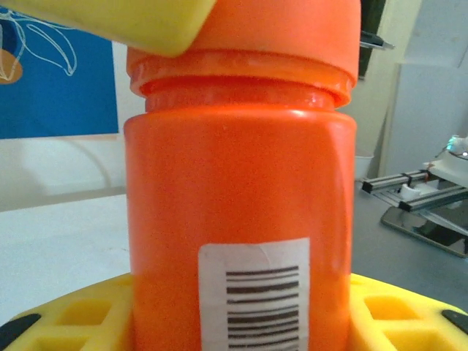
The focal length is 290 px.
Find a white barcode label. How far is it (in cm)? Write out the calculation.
Location: (254, 285)
Opposite edges: (199, 294), (309, 294)
Size in pixels = 309 - 199 = 110 px
Actual size ≈ 2.1 cm
Distance from the camera = focal length * actual size / size in pixels = 290 * 2.1 / 110 = 5.5 cm
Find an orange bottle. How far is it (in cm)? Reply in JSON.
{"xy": [241, 146], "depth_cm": 5.0}
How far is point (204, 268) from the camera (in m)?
0.054
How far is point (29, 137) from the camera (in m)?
0.568
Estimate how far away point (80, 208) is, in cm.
57.9
